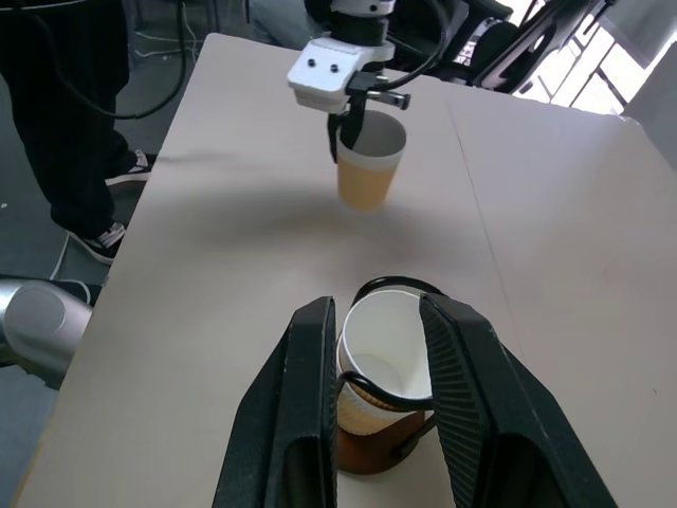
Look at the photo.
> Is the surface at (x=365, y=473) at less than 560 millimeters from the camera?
Yes
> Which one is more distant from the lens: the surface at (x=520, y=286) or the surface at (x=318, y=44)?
Looks like the surface at (x=520, y=286).
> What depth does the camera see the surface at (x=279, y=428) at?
62 millimeters, roughly.
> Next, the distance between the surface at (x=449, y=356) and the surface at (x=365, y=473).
I'd say 279 millimeters.
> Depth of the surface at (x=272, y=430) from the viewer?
Maybe 63 millimeters.
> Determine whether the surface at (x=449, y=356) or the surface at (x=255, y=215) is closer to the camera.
The surface at (x=449, y=356) is nearer.
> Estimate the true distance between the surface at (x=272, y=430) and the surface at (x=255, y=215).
That's roughly 426 millimeters.
